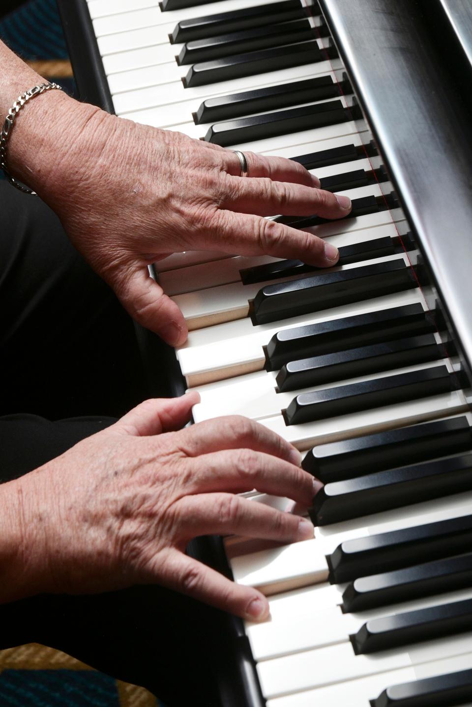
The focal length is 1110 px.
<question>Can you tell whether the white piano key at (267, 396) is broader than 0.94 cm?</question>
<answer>Yes</answer>
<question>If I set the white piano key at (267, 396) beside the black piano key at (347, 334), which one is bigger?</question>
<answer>The white piano key</answer>
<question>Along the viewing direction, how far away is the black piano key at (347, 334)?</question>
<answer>~61.3 cm</answer>
